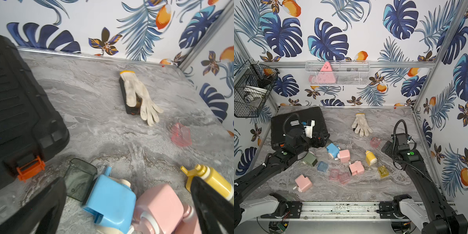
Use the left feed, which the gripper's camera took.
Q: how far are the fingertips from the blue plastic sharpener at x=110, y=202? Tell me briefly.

14.6 cm.

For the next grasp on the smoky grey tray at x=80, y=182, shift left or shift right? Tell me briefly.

I'm going with left.

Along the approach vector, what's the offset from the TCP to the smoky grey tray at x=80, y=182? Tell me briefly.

10.6 cm.

